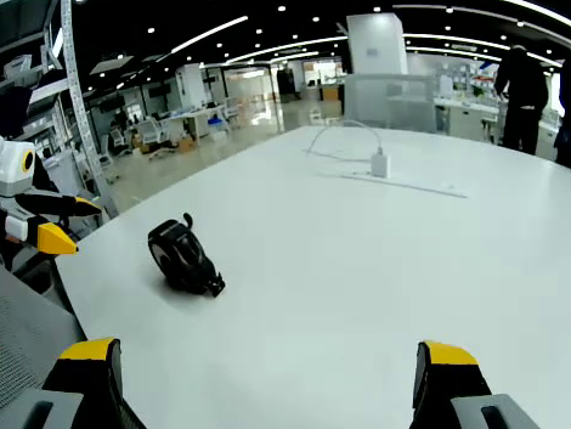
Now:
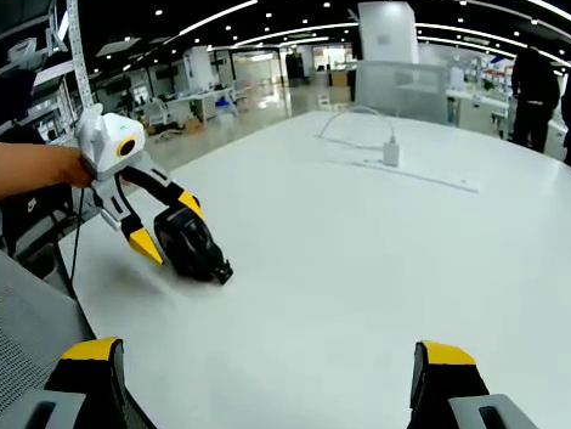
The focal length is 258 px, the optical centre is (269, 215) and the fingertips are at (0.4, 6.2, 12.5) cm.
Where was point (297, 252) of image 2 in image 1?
[287, 263]
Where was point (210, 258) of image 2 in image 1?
[203, 271]
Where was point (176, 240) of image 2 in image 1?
[169, 254]
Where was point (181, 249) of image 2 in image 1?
[174, 263]
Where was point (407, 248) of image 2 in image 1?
[397, 255]
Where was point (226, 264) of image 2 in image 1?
[218, 278]
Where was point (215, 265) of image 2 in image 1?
[208, 278]
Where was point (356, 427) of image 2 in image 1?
out of view
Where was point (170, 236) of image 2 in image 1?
[164, 250]
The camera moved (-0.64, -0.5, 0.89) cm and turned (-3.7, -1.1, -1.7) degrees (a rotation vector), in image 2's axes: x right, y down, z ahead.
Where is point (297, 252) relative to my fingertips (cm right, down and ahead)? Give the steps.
In image 1: (287, 263)
Lens distortion: small
Corrected for the turn = (287, 263) rotated by (3.7, 1.1, 1.7) degrees = (291, 247)
Parallax in x = 291 − 297 = -6 px, too small to triangulate
Depth ≈ 33.3 cm
Right of the camera = (x − centre x) × depth ÷ focal length = (297 − 269) × 33.3 ÷ 258 = 3.6 cm
Down from the camera = (y − centre y) × depth ÷ focal length = (252 − 215) × 33.3 ÷ 258 = 4.8 cm
From the fingertips = (right, down, depth) − fingertips = (3.6, 4.8, 33.3) − (0.4, 6.2, 12.5) = (3.2, -1.4, 20.8) cm
Between the fingers? no
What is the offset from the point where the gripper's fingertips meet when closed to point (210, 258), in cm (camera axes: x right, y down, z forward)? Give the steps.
In image 1: (203, 271)
Lens distortion: small
Corrected for the turn = (203, 271) rotated by (3.7, 1.1, 1.7) degrees = (208, 252)
Parallax in y = 252 − 258 = -6 px, too small to triangulate
Depth ≈ 29.4 cm
Right of the camera ≈ -6.9 cm
Down from the camera ≈ 5.1 cm
From the fingertips = (right, down, depth) − fingertips = (-6.9, 5.1, 29.4) − (0.4, 6.2, 12.5) = (-7.3, -1.1, 16.9) cm
Between the fingers? no
